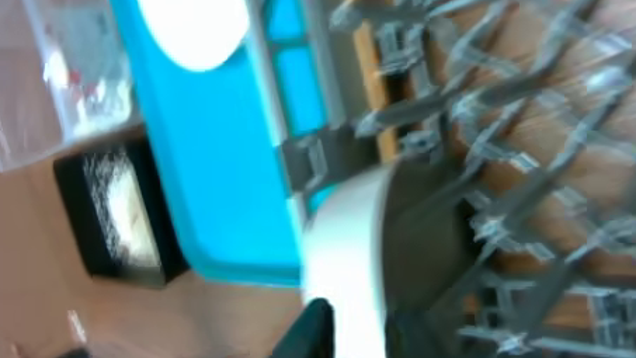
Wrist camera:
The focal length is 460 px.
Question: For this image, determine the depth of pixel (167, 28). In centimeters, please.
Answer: 44.9

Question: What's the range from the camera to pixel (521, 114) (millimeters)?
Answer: 250

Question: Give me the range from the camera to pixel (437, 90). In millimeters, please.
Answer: 281

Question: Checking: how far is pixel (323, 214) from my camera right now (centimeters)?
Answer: 23.9

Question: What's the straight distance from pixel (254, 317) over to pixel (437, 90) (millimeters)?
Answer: 340

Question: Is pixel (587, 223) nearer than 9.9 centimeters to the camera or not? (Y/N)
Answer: N

